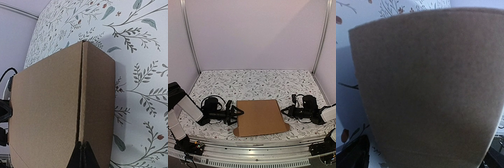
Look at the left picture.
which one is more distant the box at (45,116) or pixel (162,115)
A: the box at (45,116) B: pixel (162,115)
A
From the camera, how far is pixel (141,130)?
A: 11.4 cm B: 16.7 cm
A
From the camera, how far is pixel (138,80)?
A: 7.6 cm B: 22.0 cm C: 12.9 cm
C
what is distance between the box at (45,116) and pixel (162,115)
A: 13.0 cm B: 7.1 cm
A
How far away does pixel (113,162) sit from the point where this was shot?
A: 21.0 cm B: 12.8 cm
B
